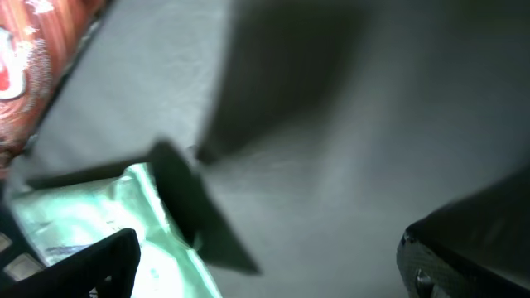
- Lateral shift needed to align the end effector with the shiny red snack bag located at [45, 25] in cm?
- Left: 5.8 cm.
- How far is it, along the gripper's heading, from the fingertips to the shiny red snack bag in cm?
- 0.8 cm.
- In its own camera frame, must the tool tip rise or drop to point straight at the shiny red snack bag?
- Up.
